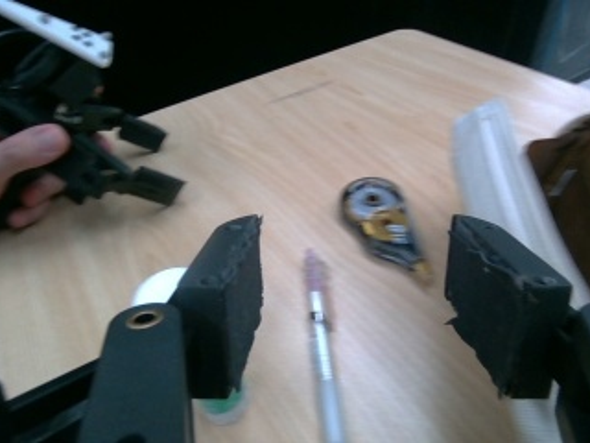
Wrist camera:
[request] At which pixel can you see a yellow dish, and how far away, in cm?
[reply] This image doesn't seem to have a yellow dish in it.
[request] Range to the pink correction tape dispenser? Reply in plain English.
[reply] I can't see the pink correction tape dispenser here.
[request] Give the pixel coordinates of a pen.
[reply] (323, 347)
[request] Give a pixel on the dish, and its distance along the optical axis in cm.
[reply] I'd need a view that shows the dish, and this one doesn't.
